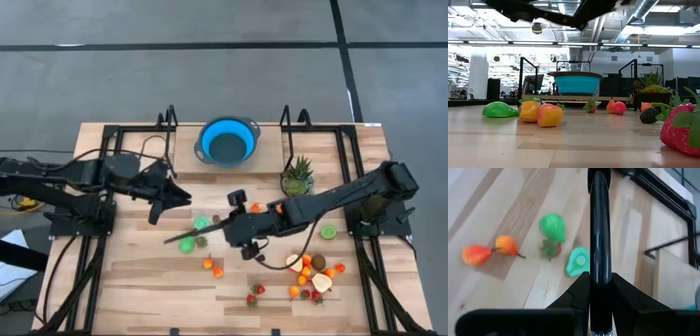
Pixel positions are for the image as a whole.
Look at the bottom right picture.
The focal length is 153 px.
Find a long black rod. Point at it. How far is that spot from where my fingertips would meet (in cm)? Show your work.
Where the fingertips would meet: at (600, 279), depth ≈ 10.9 cm
Long black rod: at (598, 228), depth ≈ 10.0 cm
Forward = object depth − fingertip depth = 10.0 − 10.9 = -0.9 cm
Right of the fingertips ≈ -0.2 cm
Down from the fingertips ≈ -3.5 cm
Straight-line distance = √(forward² + right² + down²) = √((-0.9)² + (-0.2)² + (-3.5)²) = 3.6 cm
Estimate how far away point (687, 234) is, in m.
0.554
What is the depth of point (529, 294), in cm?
25.3
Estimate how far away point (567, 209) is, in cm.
33.5
